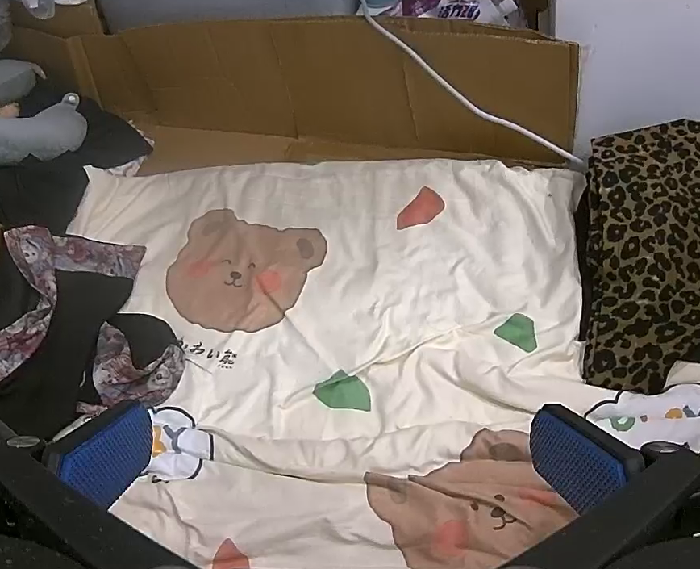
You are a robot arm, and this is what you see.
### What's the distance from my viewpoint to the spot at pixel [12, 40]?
39.8in.

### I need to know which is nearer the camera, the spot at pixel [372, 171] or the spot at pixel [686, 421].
The spot at pixel [686, 421].

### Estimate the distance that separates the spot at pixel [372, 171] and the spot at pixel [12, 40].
31.5in.

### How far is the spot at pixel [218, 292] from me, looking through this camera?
32.4in.

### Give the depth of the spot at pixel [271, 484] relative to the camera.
24.7in.

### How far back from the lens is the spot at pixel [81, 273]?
32.2in.

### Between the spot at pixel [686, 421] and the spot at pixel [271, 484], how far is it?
18.5in.

